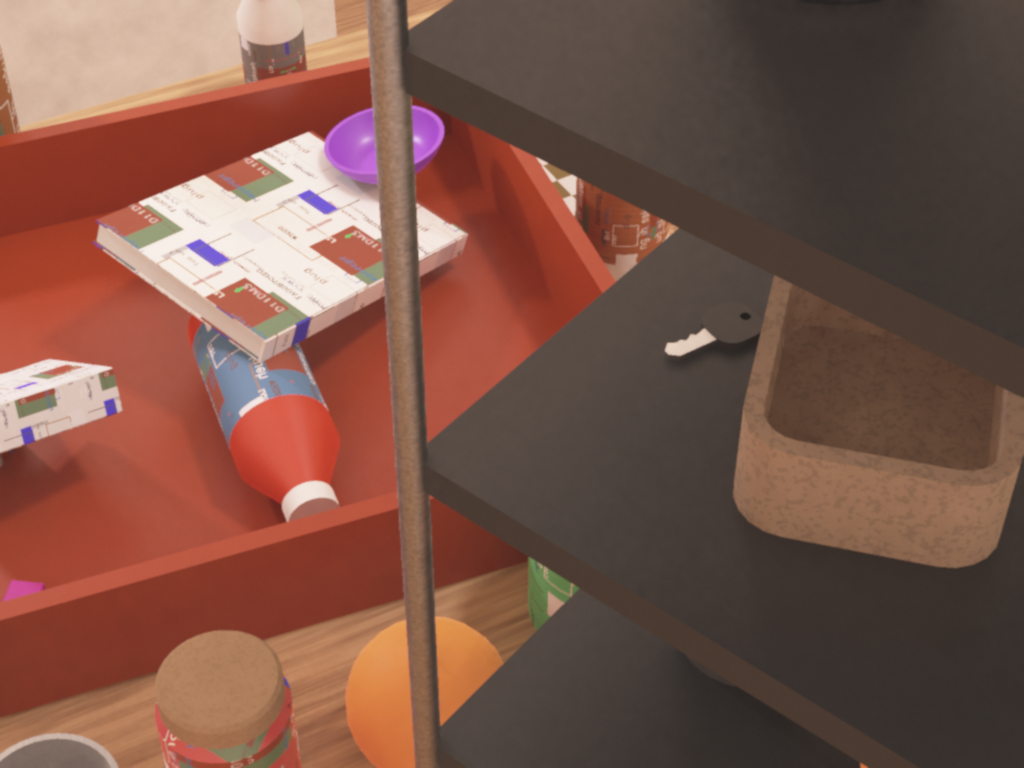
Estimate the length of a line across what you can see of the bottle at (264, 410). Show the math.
Actual span ≈ 5.9 cm
Edges: (222, 427), (318, 390)
Span in pixels = √((318 - 222)² + (427 - 390)²) = 103 px
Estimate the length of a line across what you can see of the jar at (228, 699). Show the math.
Actual span ≈ 5.9 cm
Edges: (156, 699), (291, 699)
Span in pixels = 291 - 156 = 135 px
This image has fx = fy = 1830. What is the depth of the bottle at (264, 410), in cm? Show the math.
Distance = focal length × actual span / span in pixels = 1830 × 5.9 / 103 = 104.8 cm
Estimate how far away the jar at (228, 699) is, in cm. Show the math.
Distance = focal length × actual span / span in pixels = 1830 × 5.9 / 135 = 80.0 cm
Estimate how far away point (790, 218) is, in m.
0.447
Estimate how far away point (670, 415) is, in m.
0.631
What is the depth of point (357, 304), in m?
1.112
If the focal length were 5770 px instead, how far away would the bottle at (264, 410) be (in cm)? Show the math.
Distance = focal length × actual span / span in pixels = 5770 × 5.9 / 103 = 330.5 cm
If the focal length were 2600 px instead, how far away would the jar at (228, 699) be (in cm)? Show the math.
Distance = focal length × actual span / span in pixels = 2600 × 5.9 / 135 = 113.6 cm
